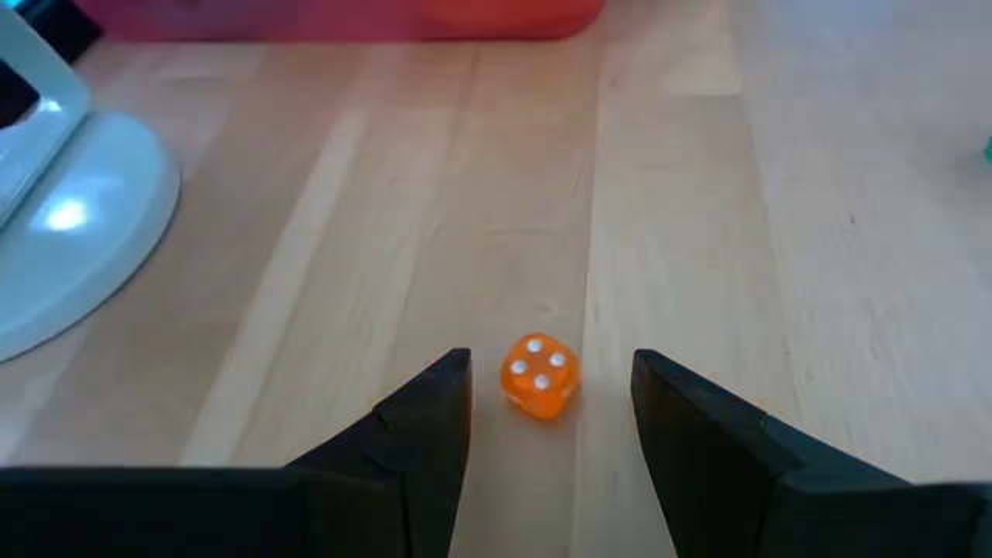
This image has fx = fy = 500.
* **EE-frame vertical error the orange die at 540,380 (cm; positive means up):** -0.5
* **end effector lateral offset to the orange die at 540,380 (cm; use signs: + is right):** -0.1
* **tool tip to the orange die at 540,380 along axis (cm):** 0.5
